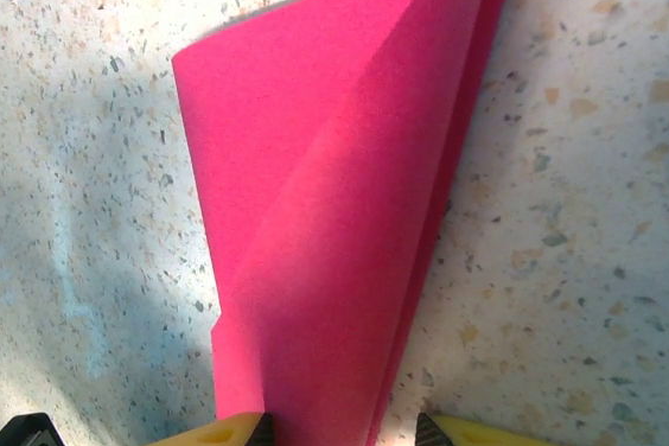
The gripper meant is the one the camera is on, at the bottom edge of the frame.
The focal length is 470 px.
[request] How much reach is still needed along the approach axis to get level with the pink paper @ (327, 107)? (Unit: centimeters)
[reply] about 1.9 centimeters
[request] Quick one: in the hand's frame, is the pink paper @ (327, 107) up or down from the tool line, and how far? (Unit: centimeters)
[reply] up: 6.0 centimeters
